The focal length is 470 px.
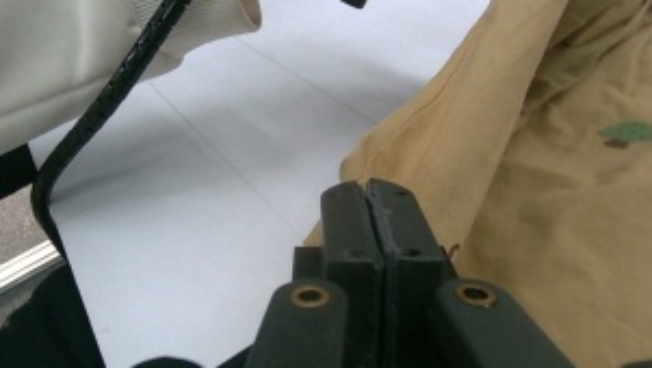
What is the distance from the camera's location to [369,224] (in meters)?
0.092

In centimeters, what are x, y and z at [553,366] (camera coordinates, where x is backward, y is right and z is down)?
(-5.5, 2.7, 2.2)

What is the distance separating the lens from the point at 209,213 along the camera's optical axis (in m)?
0.275

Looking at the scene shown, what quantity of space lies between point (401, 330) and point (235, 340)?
15.0cm

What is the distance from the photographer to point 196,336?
0.214 meters

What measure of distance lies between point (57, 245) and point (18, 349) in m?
0.075

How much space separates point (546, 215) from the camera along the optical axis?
0.747ft

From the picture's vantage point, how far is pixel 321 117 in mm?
328

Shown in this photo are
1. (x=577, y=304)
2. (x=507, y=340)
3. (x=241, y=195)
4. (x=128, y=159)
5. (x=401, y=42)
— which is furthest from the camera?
(x=401, y=42)

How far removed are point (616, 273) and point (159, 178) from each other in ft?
0.851

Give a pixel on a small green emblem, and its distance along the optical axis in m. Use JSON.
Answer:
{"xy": [633, 133], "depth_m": 0.265}

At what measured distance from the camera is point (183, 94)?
1.263 feet

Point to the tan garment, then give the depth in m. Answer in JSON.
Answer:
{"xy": [622, 217], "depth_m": 0.221}

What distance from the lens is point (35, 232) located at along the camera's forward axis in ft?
4.171

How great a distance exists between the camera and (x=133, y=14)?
241 mm

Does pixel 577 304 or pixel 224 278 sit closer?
pixel 577 304

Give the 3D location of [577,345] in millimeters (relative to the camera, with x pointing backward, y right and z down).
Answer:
(-182, 98, 63)

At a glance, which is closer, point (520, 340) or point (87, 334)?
point (520, 340)

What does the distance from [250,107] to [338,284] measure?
11.51 inches
